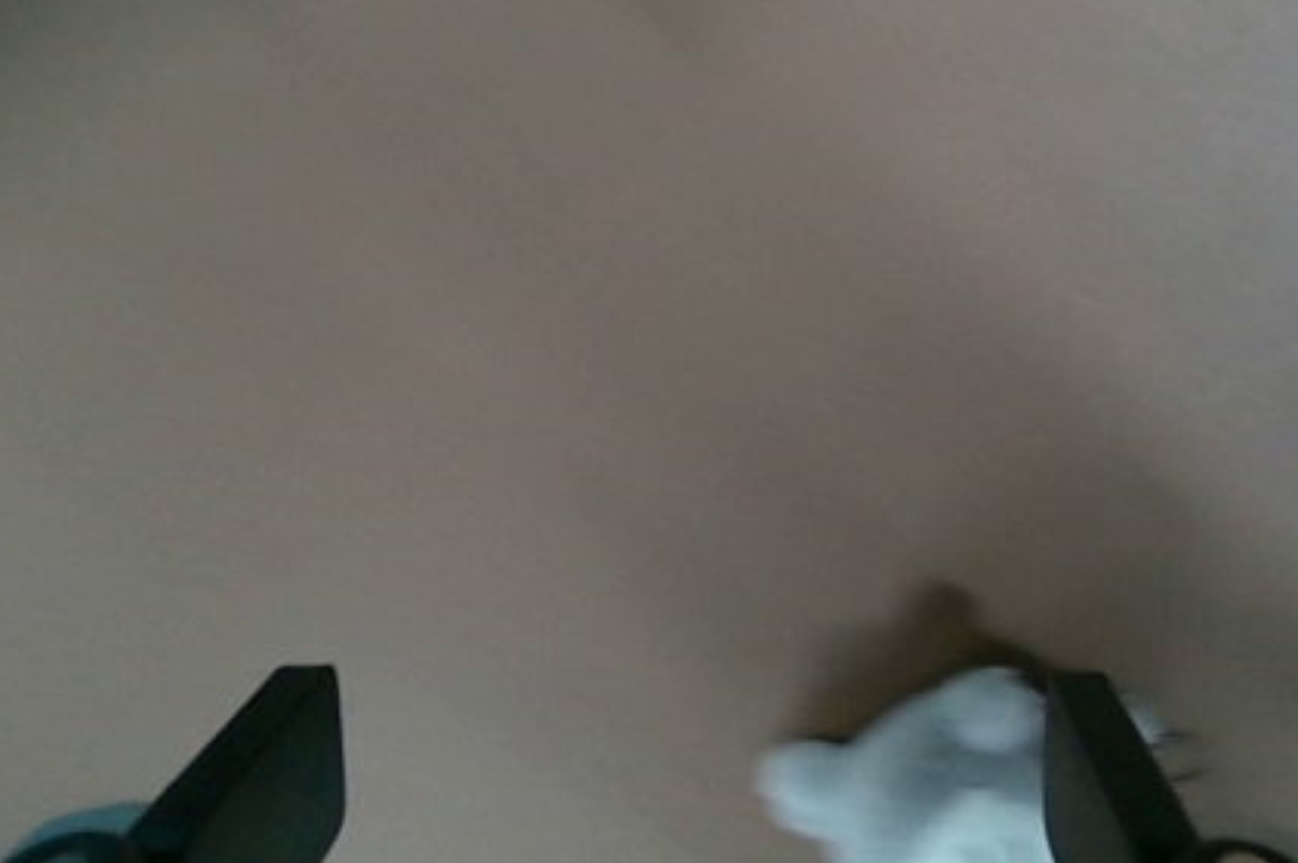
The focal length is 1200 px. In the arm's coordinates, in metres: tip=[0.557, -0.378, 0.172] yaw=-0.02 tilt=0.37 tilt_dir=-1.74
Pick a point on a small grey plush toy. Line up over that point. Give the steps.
Small grey plush toy: pixel (926, 815)
Where the gripper would land: (762, 229)
Gap right in the picture: about 0.046 m
Gap up in the picture: about -0.164 m
Picture right, in the arm's axes = (cos(yaw), sin(yaw)) = (cos(-0.02), sin(-0.02)) = (1.000, -0.020)
Picture up, in the arm's axes = (-sin(yaw), cos(yaw)) = (0.020, 1.000)
Move = gap right * picture right + gap up * picture up = 0.046 * (1.000, -0.020) + (-0.164) * (0.020, 1.000) = (0.043, -0.165) m
Goal = tip + move = (0.557, -0.378) + (0.043, -0.165) = (0.600, -0.543) m
Distance to move = sqrt(0.043^2 + (-0.165)^2) = 0.171 m
Lined up already (within 0.02 m)? 0.171 >= 0.02, so no
